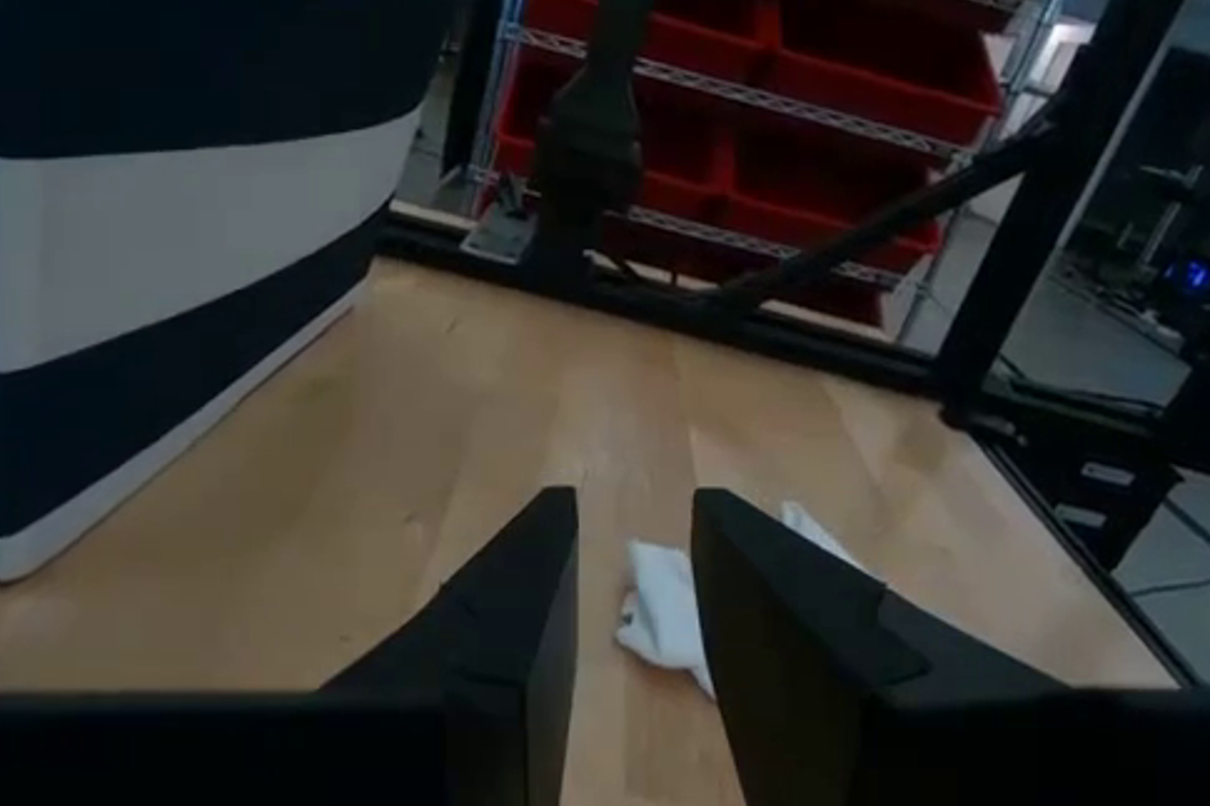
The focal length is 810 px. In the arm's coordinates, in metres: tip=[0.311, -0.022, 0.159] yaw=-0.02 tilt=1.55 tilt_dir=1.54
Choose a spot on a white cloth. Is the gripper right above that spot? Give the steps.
White cloth: pixel (672, 602)
Where the gripper would land: below the image
Gap right in the image ≈ 0.074 m
Gap up in the image ≈ 0.190 m
Image right, in the arm's axes = (cos(yaw), sin(yaw)) = (cos(-0.02), sin(-0.02)) = (1.000, -0.020)
Image up, in the arm's axes = (-sin(yaw), cos(yaw)) = (0.020, 1.000)
Move = gap right · image right + gap up · image up = 0.074 · (1.000, -0.020) + 0.190 · (0.020, 1.000) = (0.078, 0.189) m
Target = tip + move = (0.311, -0.022) + (0.078, 0.189) = (0.389, 0.167) m
Length of the move = √(0.078² + 0.189²) = 0.204 m
Lined up (within 0.02 m)? 0.204 ≥ 0.02, so no
